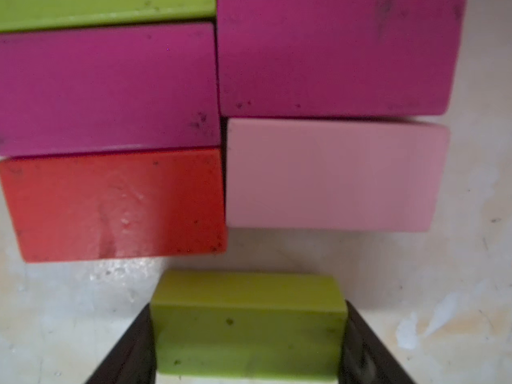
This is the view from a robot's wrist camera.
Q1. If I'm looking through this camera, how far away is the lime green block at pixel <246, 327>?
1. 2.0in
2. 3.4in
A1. 2. 3.4in

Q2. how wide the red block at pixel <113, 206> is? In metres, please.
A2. 0.030m

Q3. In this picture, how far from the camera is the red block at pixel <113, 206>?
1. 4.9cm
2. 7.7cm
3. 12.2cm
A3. 2. 7.7cm

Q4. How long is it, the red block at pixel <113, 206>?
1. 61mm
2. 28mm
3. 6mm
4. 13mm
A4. 1. 61mm

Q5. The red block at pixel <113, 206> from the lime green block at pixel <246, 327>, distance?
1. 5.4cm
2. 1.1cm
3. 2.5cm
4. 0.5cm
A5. 1. 5.4cm

